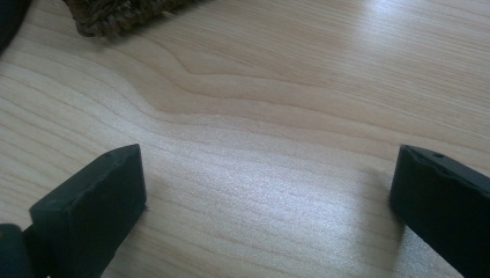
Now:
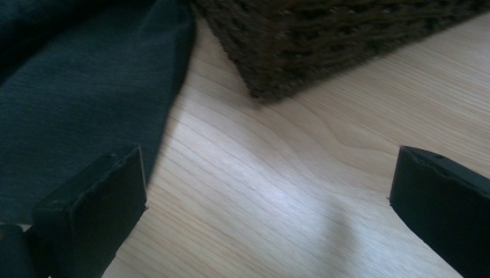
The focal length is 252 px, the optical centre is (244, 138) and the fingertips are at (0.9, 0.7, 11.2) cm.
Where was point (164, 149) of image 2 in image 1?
out of view
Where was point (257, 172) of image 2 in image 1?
[90, 115]
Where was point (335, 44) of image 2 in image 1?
out of view
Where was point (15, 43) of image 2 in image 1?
out of view
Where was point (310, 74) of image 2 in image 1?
[147, 2]
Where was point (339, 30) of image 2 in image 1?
out of view
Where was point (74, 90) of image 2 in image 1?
out of view
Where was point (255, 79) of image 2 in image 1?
[73, 9]
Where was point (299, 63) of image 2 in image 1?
out of view
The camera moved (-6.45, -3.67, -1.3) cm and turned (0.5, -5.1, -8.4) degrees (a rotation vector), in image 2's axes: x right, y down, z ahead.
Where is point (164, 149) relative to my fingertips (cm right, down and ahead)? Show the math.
Same point in image 1: out of view, so can't triangulate
Depth ≈ 14.0 cm
Right of the camera = (x - centre x) × depth / focal length = (164 - 244) × 14.0 / 252 = -4.4 cm
Down from the camera = (y - centre y) × depth / focal length = (149 - 138) × 14.0 / 252 = 0.6 cm
From the fingertips = (right, down, depth) - fingertips = (-4.4, 0.6, 14.0) - (0.9, 0.7, 11.2) = (-5.3, -0.1, 2.8) cm
Would the fingertips close on that exact spot? no
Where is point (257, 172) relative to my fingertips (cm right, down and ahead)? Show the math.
Same point in image 1: (90, 115)
Lens distortion: small
Without the rotation = (90, 115) rotated by (-0.5, 5.1, 8.4) degrees = (124, 99)
Parallax in x = 124 - 257 = -133 px
Pixels from centre = 124 - 244 = -120 px
Depth = (focal length × move right - pixels from centre × move ahead) / parallax = (252 × (-6.45) - (-120) × (-1.3)) / (-133) = (-1625.4 - 156) / (-133) = -1781.4 / (-133) = 13.4 cm
Right of the camera = (x - centre x) × depth / focal length = (257 - 244) × 13.4 / 252 = 0.7 cm
Down from the camera = (y - centre y) × depth / focal length = (172 - 138) × 13.4 / 252 = 1.8 cm
From the fingertips = (right, down, depth) - fingertips = (0.7, 1.8, 13.4) - (0.9, 0.7, 11.2) = (-0.2, 1.1, 2.2) cm
Would the fingertips close on that exact spot? no
